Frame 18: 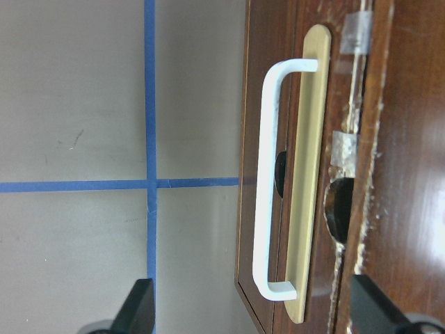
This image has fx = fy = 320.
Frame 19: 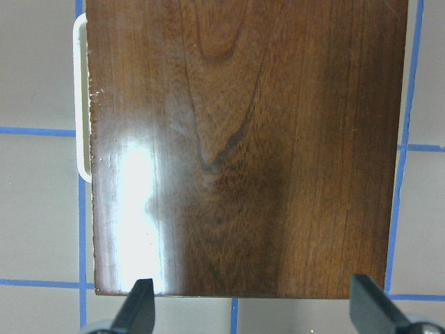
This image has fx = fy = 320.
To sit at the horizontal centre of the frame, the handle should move right.
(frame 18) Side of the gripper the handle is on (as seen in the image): right
